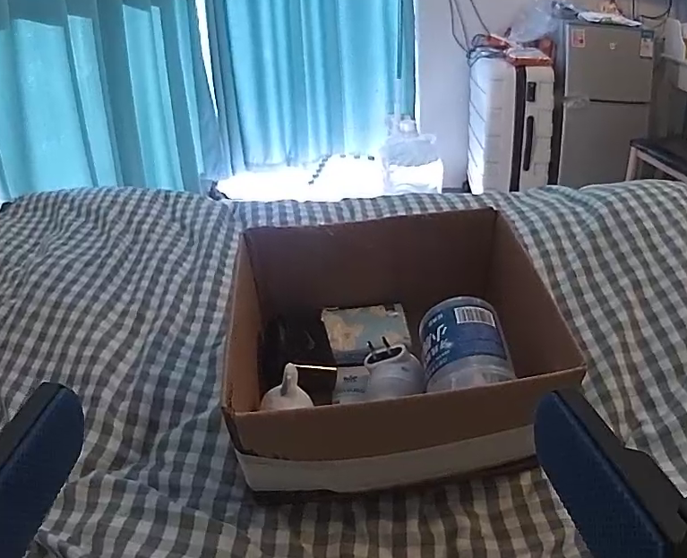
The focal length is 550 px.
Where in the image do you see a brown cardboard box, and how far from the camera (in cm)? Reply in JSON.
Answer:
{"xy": [401, 431], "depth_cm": 31.2}

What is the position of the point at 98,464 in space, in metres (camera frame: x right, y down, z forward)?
(-0.178, 0.141, 0.365)

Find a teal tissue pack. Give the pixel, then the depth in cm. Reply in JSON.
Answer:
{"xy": [363, 328], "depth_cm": 45.9}

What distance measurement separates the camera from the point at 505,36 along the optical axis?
2.088 m

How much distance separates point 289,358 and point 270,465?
0.113 metres

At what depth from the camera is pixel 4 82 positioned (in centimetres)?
95.2

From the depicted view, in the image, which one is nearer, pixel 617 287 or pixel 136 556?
pixel 136 556

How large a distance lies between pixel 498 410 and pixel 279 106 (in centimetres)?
230.4

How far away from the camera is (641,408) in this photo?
0.384 meters

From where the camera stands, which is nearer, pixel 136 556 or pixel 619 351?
pixel 136 556

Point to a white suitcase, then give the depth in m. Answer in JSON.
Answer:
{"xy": [509, 122], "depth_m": 1.925}

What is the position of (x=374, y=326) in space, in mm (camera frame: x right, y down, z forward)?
(26, 40, 460)

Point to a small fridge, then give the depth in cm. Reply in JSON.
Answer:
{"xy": [607, 95], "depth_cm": 186.2}

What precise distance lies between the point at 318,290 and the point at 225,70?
2091mm

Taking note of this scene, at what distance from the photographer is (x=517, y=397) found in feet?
1.021

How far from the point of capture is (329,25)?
224.4 cm

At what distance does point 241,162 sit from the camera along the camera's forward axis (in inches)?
98.89

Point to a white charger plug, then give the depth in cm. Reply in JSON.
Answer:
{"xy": [390, 368], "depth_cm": 40.2}

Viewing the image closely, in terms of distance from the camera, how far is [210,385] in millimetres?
439

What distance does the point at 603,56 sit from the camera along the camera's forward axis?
5.901 ft

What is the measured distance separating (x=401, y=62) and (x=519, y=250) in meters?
2.116

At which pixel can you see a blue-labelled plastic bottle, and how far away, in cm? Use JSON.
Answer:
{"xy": [464, 341], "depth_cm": 35.3}

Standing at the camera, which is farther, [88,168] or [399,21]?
[399,21]
